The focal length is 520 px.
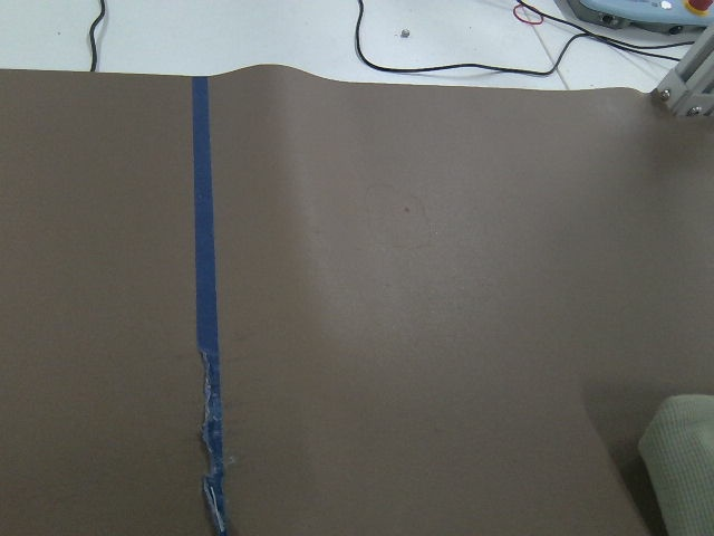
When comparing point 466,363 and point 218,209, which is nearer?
point 466,363

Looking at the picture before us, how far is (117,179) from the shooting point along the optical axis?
0.292 meters

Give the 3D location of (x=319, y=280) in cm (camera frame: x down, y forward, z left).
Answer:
(0.5, 28.2, 2.1)

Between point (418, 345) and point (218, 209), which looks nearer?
point (418, 345)

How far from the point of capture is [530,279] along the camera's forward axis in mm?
310

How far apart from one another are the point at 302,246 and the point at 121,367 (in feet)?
0.365

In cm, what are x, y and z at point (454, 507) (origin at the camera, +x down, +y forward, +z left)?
(10.6, 23.2, -4.3)

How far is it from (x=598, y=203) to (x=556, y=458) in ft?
0.605

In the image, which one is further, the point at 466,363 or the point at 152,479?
the point at 466,363

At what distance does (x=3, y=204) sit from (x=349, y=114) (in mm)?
212

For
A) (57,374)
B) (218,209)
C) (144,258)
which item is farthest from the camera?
(218,209)

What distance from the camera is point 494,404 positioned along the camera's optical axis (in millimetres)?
262

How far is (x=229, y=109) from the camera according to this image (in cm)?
33.7

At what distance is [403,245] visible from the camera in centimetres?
30.5

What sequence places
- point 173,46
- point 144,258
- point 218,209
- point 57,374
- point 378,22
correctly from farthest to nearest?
point 378,22 > point 173,46 > point 218,209 > point 144,258 > point 57,374

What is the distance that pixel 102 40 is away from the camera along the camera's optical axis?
0.501m

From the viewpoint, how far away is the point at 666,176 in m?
0.384

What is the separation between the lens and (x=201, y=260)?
10.83 inches

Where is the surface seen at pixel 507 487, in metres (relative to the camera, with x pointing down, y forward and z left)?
(0.100, 0.241, -0.069)

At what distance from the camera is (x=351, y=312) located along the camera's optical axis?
0.275 m

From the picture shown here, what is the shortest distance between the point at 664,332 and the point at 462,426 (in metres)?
0.146

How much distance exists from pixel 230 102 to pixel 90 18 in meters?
0.289

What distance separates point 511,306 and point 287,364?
0.433 ft
